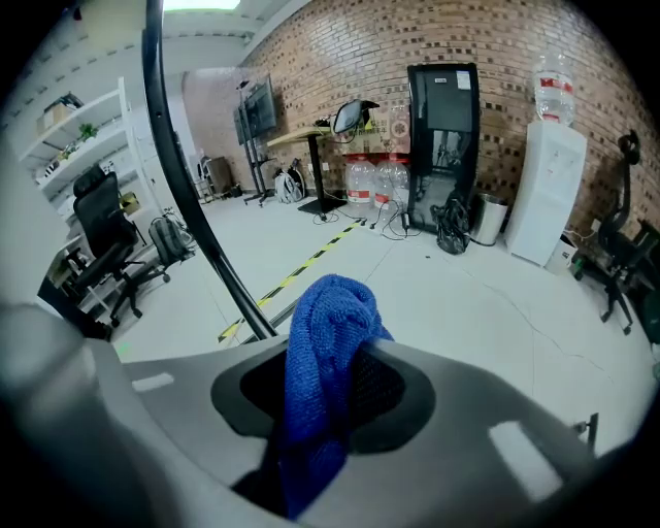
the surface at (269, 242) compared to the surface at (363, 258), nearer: The surface at (363, 258).
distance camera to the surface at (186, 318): 61 cm.
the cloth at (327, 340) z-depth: 8 cm.
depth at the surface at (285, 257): 87 cm.
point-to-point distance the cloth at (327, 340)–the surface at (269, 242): 106 cm.
